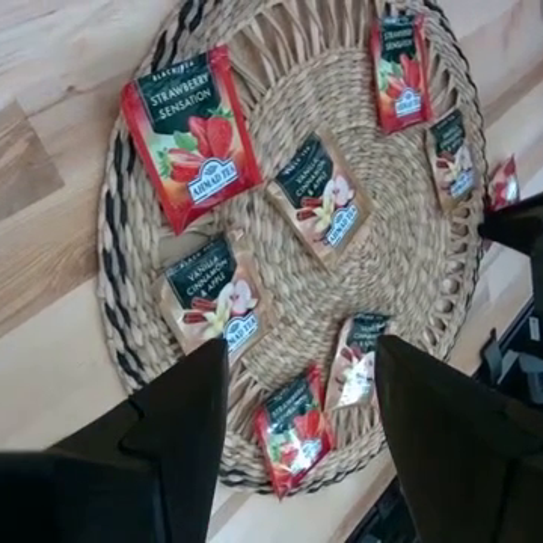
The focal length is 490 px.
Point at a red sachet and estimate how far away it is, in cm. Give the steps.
Position in the image: (183, 106)
Edges: (169, 67), (222, 200)
Size in pixels = √((222 - 169)² + (200 - 67)²) = 143 px
True size ≈ 7.1 cm
Distance from the camera = focal length × true size / size in pixels = 490 × 7.1 / 143 = 24.3 cm
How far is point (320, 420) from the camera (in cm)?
35.4
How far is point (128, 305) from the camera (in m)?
0.245
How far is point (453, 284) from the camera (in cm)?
45.2
